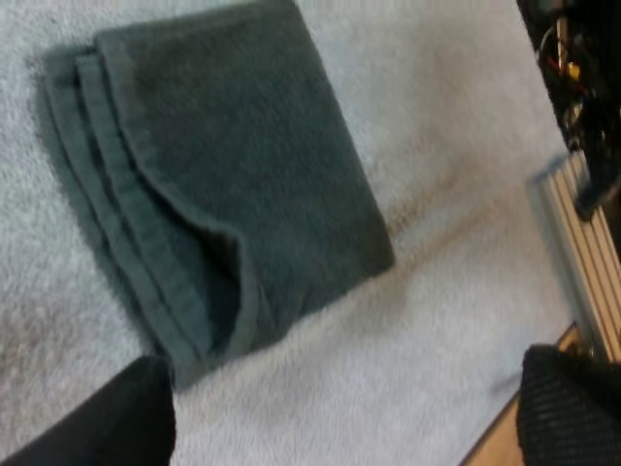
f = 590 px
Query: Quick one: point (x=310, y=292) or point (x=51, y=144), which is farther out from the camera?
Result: point (x=310, y=292)
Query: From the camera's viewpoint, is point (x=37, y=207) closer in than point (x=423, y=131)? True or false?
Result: true
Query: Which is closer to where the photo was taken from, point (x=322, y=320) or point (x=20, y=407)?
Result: point (x=20, y=407)
